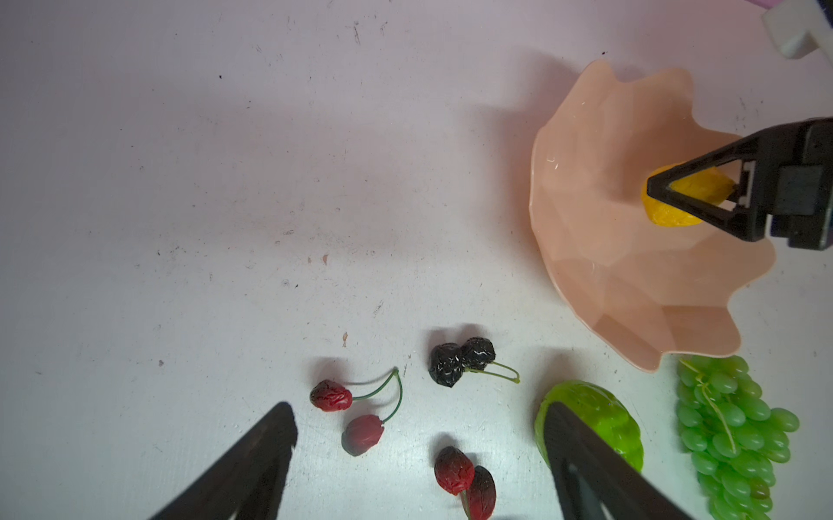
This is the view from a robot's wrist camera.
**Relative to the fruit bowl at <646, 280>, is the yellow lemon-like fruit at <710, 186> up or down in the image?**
Up

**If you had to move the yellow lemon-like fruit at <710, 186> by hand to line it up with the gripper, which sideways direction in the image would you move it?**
Left

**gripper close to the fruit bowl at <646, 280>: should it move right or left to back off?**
Left

